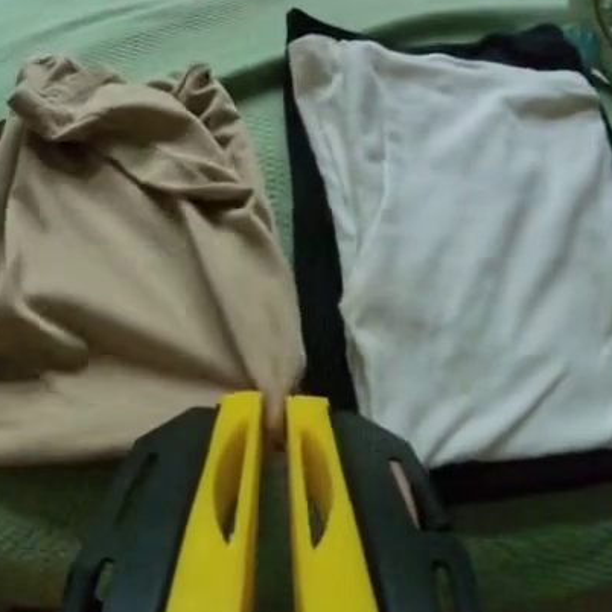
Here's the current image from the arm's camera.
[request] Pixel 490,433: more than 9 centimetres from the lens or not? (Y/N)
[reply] Y
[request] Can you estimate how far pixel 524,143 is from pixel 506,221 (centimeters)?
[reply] Best guess: 8.4 centimetres.
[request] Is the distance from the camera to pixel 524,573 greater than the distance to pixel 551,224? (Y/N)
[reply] N
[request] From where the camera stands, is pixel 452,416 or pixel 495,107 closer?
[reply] Should be pixel 452,416.
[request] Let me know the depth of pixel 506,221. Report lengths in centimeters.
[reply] It's roughly 26.5 centimetres from the lens.
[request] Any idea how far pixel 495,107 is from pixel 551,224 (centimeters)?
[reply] Looks like 11.0 centimetres.
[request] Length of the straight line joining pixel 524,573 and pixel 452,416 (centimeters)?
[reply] Best guess: 13.4 centimetres.
